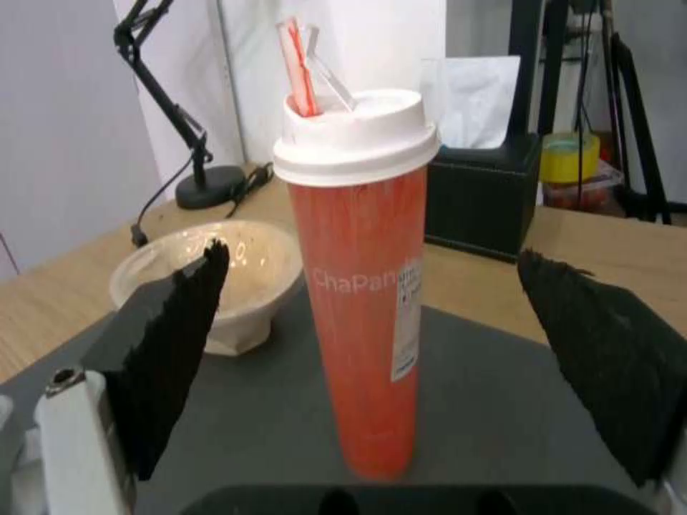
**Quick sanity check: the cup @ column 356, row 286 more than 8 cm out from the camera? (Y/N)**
Y

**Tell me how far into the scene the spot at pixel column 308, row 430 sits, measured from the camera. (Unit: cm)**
28.5 cm

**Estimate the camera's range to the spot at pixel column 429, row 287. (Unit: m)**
0.411 m

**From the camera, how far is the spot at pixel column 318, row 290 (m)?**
0.196 m

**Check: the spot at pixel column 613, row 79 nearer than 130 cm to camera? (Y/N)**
N

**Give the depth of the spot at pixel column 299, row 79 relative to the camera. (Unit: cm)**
18.1 cm

